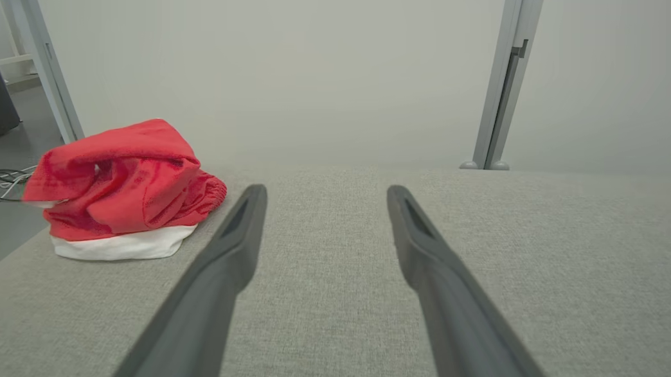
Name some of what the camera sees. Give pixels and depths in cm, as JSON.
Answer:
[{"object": "crumpled red garment", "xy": [125, 175], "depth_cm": 28.0}]

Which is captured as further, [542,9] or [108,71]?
[108,71]

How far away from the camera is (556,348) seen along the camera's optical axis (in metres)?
0.196

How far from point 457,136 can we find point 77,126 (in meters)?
0.960

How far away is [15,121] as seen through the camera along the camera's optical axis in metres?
1.552

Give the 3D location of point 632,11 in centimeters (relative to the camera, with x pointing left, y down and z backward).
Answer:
(-54.6, -32.5, -53.3)

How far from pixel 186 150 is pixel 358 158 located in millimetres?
487

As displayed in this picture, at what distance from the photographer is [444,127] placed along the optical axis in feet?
2.244

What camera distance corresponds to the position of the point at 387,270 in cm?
25.7

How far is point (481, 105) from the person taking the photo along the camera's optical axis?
0.651 metres

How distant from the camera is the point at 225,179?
1.337 feet

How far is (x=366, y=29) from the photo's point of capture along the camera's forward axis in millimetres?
598

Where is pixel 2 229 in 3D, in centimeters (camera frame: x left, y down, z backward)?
(101.7, 12.7, -91.1)

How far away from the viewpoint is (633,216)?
308 millimetres

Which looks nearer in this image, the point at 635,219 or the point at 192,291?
the point at 192,291

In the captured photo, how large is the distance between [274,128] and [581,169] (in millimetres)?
714

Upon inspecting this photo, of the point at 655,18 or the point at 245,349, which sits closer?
the point at 245,349

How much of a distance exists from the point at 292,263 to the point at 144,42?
2.182ft
